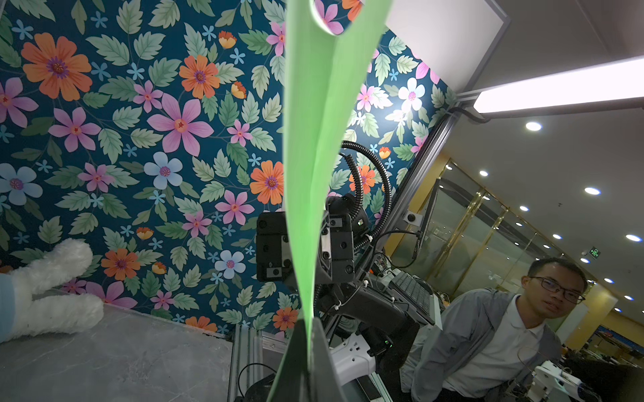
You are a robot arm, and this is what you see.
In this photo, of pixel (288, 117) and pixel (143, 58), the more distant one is pixel (143, 58).
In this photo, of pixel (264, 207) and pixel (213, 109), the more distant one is pixel (264, 207).
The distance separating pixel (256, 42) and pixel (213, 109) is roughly 184 mm.
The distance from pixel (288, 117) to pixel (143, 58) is 620 mm.
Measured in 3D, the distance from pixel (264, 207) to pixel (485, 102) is 639 mm.
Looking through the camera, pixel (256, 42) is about 541 mm away.
